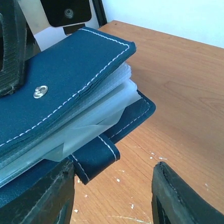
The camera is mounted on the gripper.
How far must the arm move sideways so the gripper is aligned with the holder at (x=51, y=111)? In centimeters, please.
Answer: Something like 3.0cm to the left.
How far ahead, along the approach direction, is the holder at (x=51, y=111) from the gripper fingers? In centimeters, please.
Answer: The holder at (x=51, y=111) is 1.0cm ahead.
